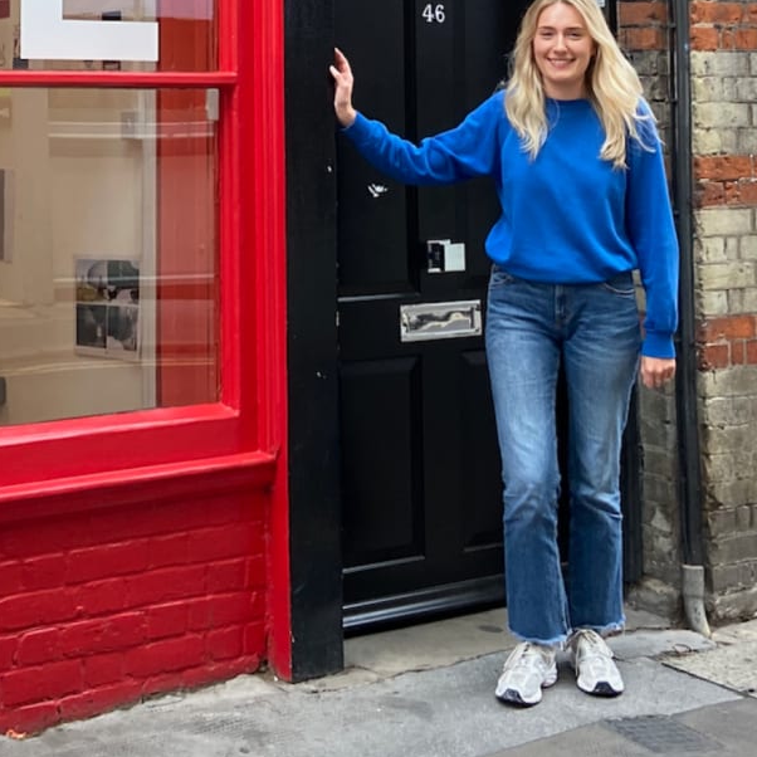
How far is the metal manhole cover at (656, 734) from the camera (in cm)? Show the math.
Edges: (608, 722), (717, 747)
Real size ≈ 30.7 cm
Apparent size = √((717 - 608)² + (747 - 722)²) = 112 px
Focal length ≈ 1470 px
Distance from the camera = focal length · real size / apparent size = 1470 · 30.7 / 112 = 402.9 cm
